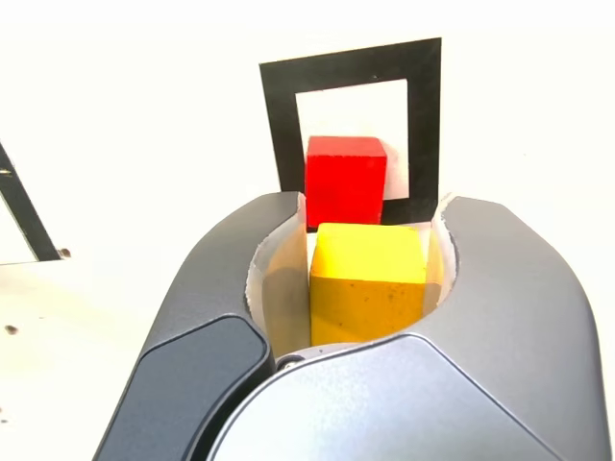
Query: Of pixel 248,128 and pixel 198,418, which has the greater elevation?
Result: It's pixel 198,418.
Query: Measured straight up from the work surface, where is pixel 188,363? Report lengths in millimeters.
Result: It's 175 mm up.
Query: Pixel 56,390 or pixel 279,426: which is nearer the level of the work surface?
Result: It's pixel 56,390.
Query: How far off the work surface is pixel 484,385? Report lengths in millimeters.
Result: Its height is 183 mm.
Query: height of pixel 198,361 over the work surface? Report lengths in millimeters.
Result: It's 174 mm up.
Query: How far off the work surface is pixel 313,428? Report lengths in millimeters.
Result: It's 188 mm up.
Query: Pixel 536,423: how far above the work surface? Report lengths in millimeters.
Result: It's 188 mm up.
